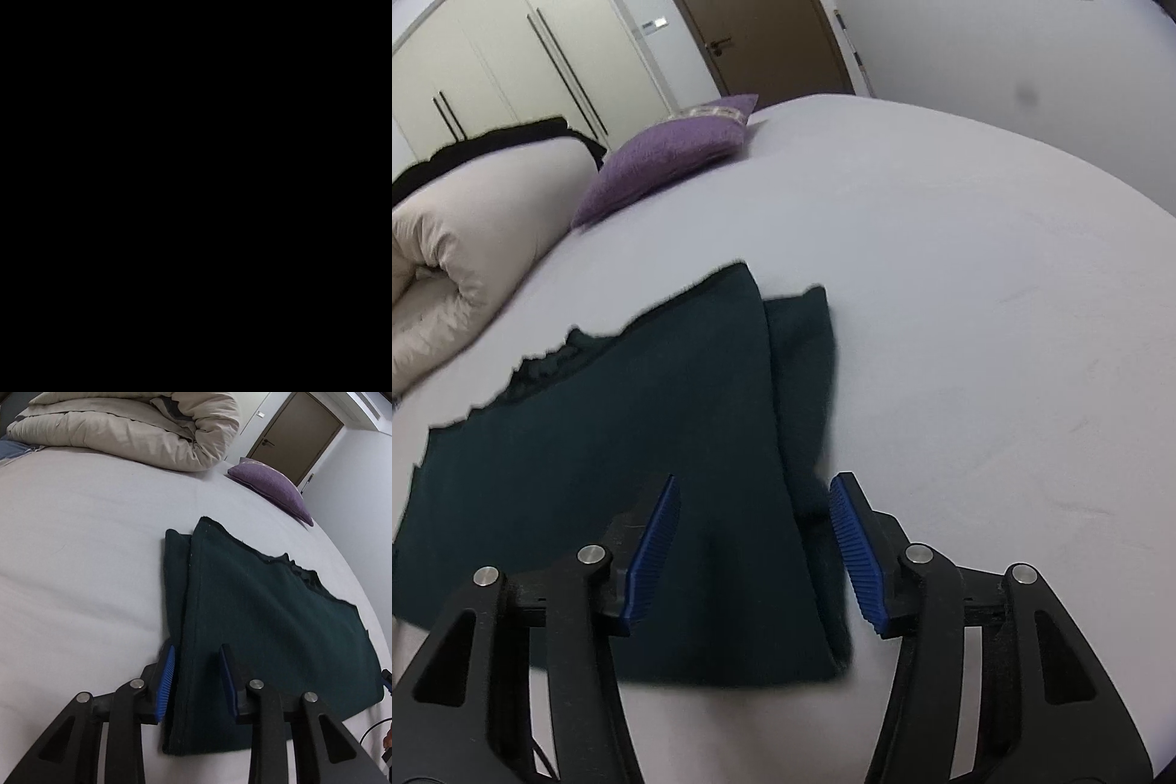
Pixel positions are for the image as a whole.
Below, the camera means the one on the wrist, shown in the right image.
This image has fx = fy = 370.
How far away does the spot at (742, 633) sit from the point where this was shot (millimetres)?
Approximately 123 millimetres.
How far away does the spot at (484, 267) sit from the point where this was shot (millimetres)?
Approximately 458 millimetres.
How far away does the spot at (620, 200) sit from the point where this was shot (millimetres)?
Approximately 571 millimetres.
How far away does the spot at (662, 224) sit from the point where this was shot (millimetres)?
Approximately 457 millimetres.
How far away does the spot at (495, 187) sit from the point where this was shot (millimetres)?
Approximately 487 millimetres.
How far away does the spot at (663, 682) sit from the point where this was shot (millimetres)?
Approximately 116 millimetres.
